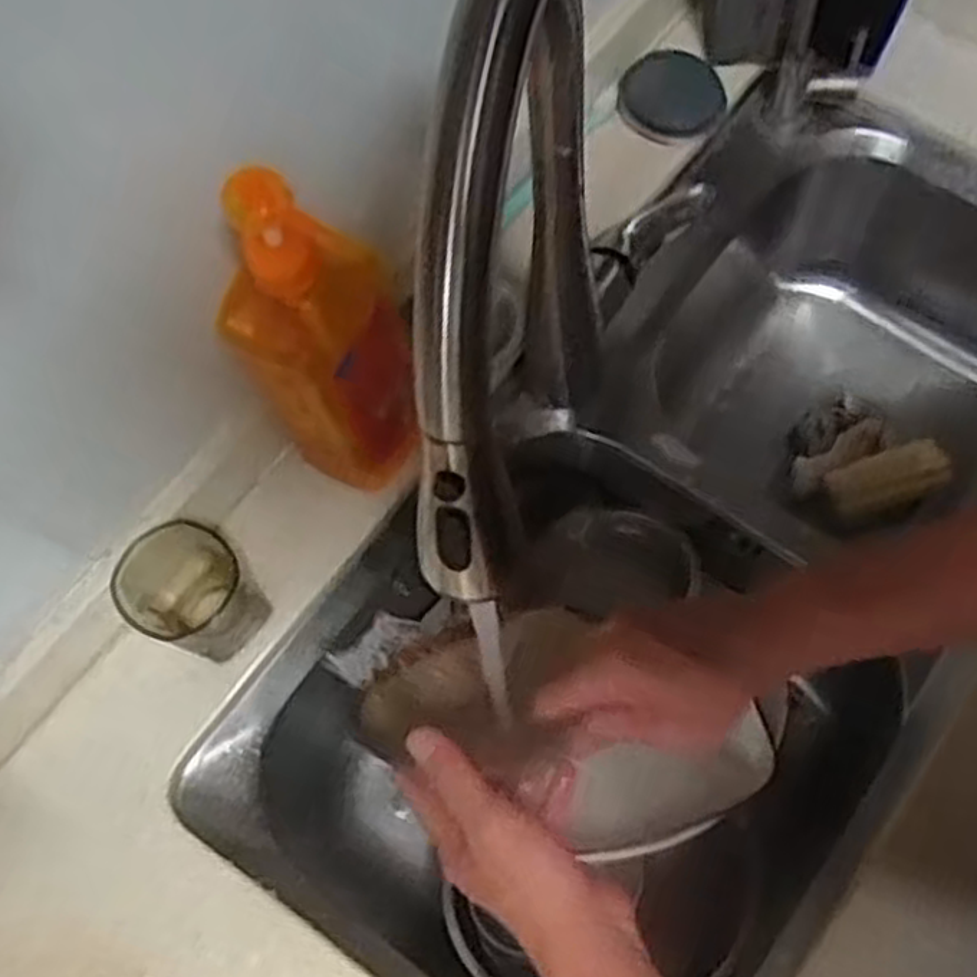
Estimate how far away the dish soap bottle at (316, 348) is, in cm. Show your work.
Edge pixels: (223, 184), (408, 462)
Actual size ≈ 19.7 cm
Size in the image = √((408 − 223)² + (462 − 184)²) = 334 px
Focal length ≈ 970 px
Distance from the camera = focal length × actual size / size in the image = 970 × 19.7 / 334 = 57.2 cm
